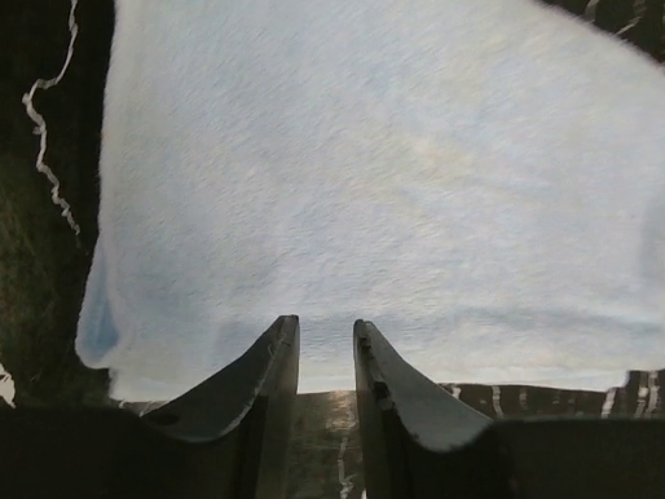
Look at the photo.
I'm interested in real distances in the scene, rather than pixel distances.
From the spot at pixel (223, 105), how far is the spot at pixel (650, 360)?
29 cm.
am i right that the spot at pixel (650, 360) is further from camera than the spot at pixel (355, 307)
Yes.
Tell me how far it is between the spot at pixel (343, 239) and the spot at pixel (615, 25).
21 cm.
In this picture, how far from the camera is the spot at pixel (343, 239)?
21 cm.
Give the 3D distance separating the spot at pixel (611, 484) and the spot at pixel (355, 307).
18 cm.
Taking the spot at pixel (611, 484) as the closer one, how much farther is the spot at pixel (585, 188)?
24 cm.
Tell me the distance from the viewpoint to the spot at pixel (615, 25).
29 cm.
